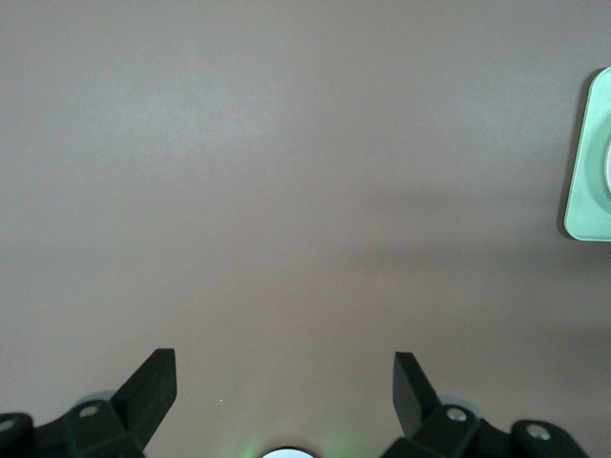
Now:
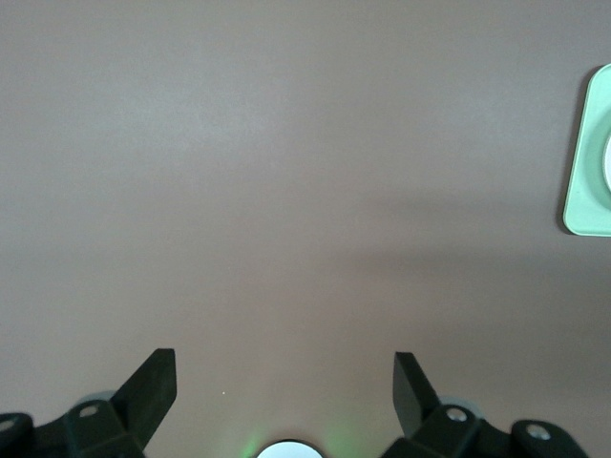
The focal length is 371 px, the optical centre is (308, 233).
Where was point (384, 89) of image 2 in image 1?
[381, 93]
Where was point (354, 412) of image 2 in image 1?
[353, 419]
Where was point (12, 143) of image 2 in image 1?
[4, 149]
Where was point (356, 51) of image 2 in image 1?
[353, 54]
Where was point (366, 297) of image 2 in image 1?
[364, 303]
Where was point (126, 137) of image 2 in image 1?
[119, 143]
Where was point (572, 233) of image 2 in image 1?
[573, 238]
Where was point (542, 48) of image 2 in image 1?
[543, 50]
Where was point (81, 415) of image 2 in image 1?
on the gripper
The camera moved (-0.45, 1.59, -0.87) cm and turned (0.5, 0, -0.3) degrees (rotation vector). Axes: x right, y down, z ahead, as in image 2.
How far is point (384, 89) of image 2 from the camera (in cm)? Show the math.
Match in image 1: (381, 93)
Lens distortion: small
Without the rotation = (381, 93) rotated by (-0.5, 0, 0.3) degrees = (381, 97)
Shift in y = 97 - 89 = 8 px, too small to triangulate
Depth ≈ 57.6 cm
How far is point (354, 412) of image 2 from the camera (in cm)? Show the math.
Match in image 1: (353, 419)
Lens distortion: small
Without the rotation = (353, 419) rotated by (-0.5, 0, 0.3) degrees = (352, 423)
Shift in y = 423 - 412 = 11 px
Pixels from centre = 423 - 233 = 190 px
Depth = (focal length × move down - pixels from centre × move ahead) / shift = (371 × 1.59 - 190 × (-0.87)) / 11 = (589.89 - (-165.3)) / 11 = 755.19 / 11 = 68.7 cm
